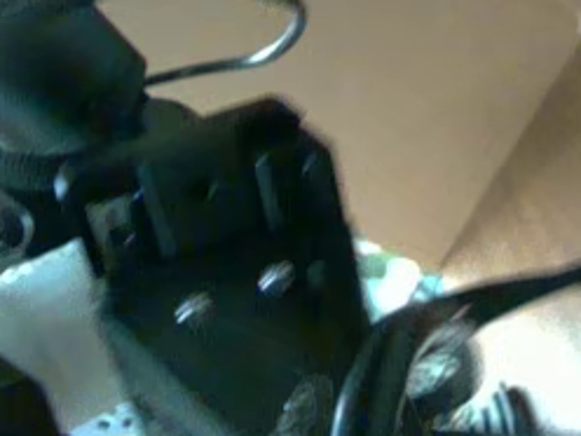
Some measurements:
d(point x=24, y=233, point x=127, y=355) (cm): 12.7
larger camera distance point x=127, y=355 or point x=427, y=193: point x=427, y=193
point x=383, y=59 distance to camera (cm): 94.0
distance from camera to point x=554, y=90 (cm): 93.4
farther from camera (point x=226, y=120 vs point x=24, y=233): point x=24, y=233
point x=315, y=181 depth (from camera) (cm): 19.8
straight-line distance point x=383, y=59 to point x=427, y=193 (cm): 19.1
